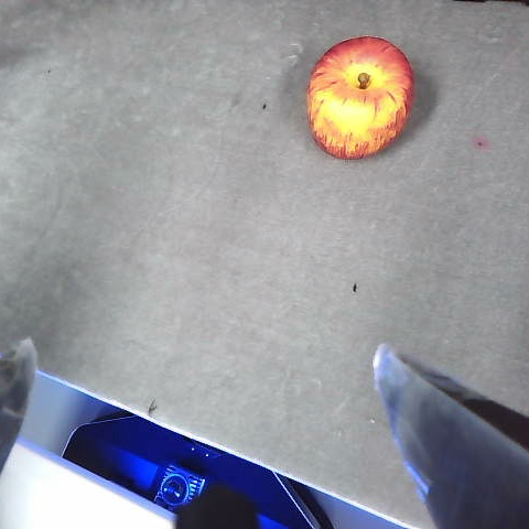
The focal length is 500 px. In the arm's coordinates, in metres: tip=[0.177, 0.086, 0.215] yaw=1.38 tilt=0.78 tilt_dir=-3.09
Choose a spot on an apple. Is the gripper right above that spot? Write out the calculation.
Apple: pixel (360, 83)
Going straight down, the gripper lands at: (280, 420)
Gap right in the image ≈ 0.066 m
Gap up in the image ≈ 0.198 m
Image right, in the arm's axes = (cos(yaw), sin(yaw)) = (cos(1.38), sin(1.38)) = (0.190, 0.982)
Image up, in the arm's axes = (-sin(yaw), cos(yaw)) = (-0.982, 0.190)
Move = gap right × image right + gap up × image up = 0.066 × (0.190, 0.982) + 0.198 × (-0.982, 0.190) = (-0.182, 0.102) m
New position = tip + move = (0.177, 0.086) + (-0.182, 0.102) = (-0.005, 0.188) m
Distance to move = √((-0.182)² + 0.102²) = 0.209 m
Lined up (within 0.02 m)? 0.209 ≥ 0.02, so no
